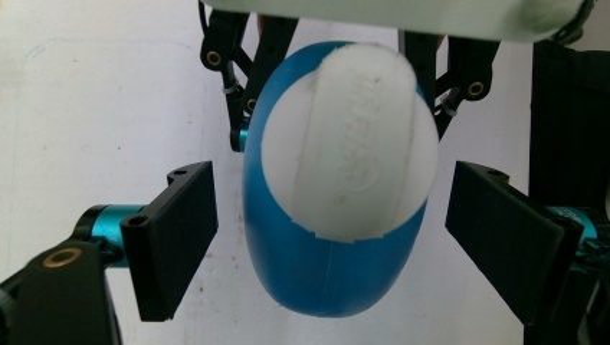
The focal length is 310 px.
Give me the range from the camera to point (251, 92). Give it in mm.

147 mm

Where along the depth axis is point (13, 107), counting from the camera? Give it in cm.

29.5 cm

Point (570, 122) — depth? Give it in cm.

35.4 cm

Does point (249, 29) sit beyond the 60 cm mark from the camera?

no

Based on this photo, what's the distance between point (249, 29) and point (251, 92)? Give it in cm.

17.6 cm

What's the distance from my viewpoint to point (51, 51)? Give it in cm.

29.6 cm

